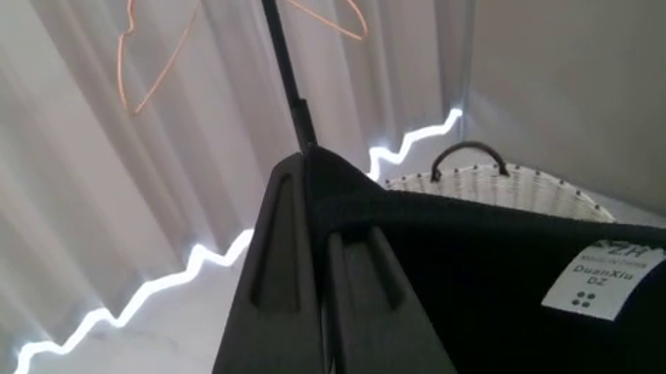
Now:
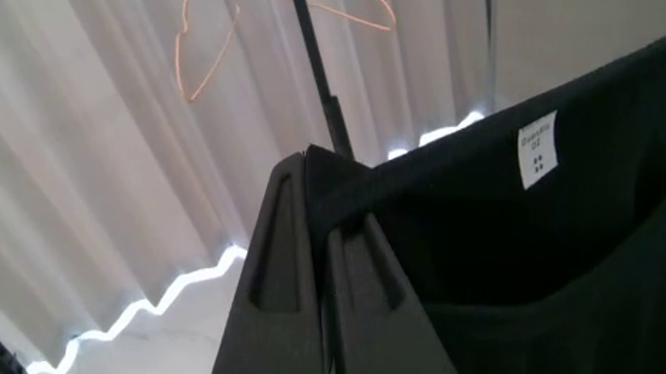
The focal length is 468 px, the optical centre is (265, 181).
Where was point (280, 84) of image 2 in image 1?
[248, 76]
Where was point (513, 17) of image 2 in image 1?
[491, 13]
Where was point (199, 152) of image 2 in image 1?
[159, 147]
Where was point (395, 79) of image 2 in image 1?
[368, 73]
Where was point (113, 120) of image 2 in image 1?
[63, 112]
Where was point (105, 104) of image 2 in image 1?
[53, 95]
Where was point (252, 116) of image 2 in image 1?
[217, 109]
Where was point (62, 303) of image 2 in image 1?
[7, 307]
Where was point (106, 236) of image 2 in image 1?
[56, 236]
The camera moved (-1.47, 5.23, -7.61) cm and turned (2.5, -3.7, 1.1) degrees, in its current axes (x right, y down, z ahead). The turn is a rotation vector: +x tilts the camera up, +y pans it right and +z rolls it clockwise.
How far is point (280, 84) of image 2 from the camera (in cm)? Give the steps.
In image 1: (248, 76)
Lens distortion: small
Corrected for the turn = (248, 76) rotated by (-2.5, 3.7, -1.1) degrees = (276, 97)
Parallax in y = 97 − 84 = 13 px
Pixels from centre = 97 − 181 = -84 px
Depth = (focal length × move down − pixels from centre × move ahead) / parallax = (468 × 5.23 − (-84) × (-7.61)) / 13 = (2447.64 − 639.24) / 13 = 1808.4 / 13 = 139.1 cm
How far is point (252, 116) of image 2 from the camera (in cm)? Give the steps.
In image 1: (217, 109)
Lens distortion: small
Corrected for the turn = (217, 109) rotated by (-2.5, 3.7, -1.1) degrees = (246, 131)
Parallax in y = 131 − 116 = 15 px
Pixels from centre = 131 − 181 = -50 px
Depth = (focal length × move down − pixels from centre × move ahead) / parallax = (468 × 5.23 − (-50) × (-7.61)) / 15 = (2447.64 − 380.5) / 15 = 2067.14 / 15 = 137.8 cm
